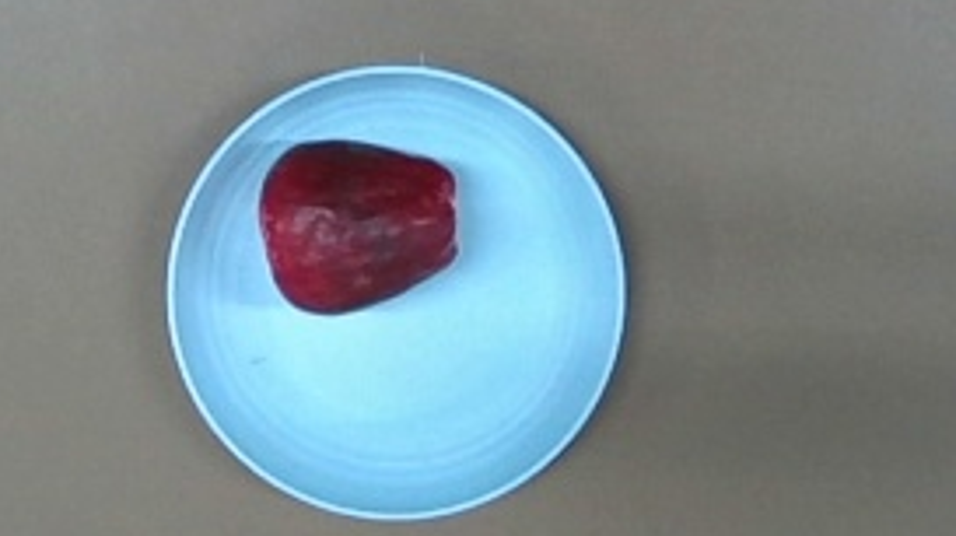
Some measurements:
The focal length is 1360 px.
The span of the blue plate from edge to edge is 20 cm.
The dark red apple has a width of 8 cm.
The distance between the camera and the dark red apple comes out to 53 cm.
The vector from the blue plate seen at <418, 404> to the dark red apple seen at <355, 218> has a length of 12 cm.
